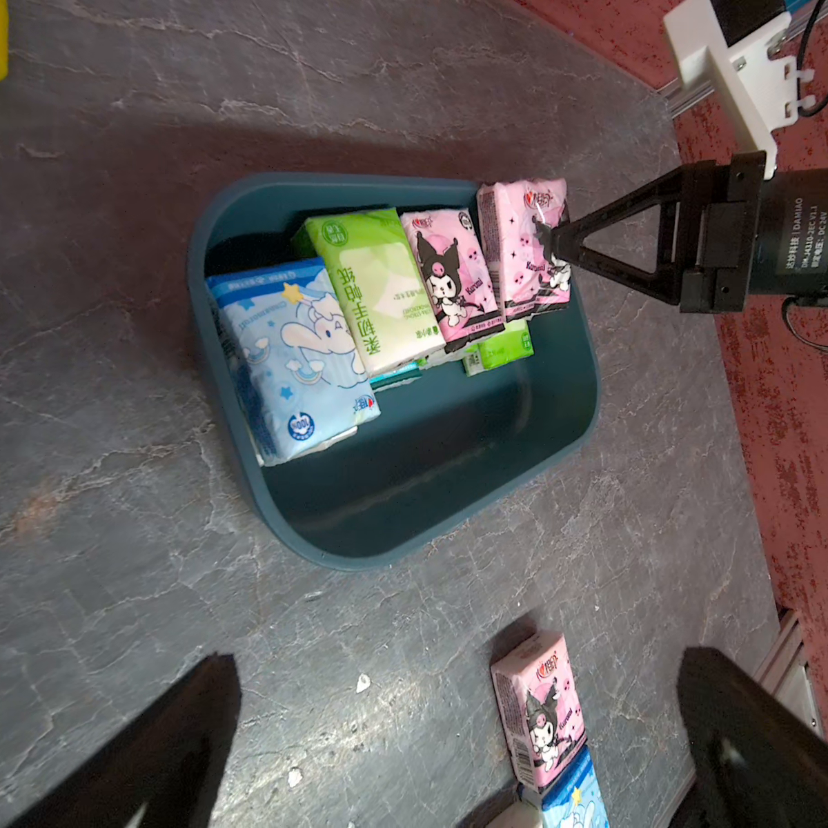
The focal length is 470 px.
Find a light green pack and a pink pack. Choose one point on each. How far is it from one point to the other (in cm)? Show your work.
Light green pack: at (362, 245), depth ≈ 22.6 cm
Pink pack: at (532, 674), depth ≈ 29.9 cm
Difference across the image ≈ 25.2 cm
Depth difference = 29.9 - 22.6 = 7.3 cm
Total distance = √(difference across the image² + depth difference²) = √(25.2² + 7.3²) = 26.2 cm
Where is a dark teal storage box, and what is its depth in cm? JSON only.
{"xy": [463, 438], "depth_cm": 32.3}
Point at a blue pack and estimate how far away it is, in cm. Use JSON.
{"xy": [288, 343], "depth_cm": 19.1}
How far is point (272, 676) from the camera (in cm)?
22.8
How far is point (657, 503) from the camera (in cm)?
48.2
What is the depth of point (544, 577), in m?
0.360
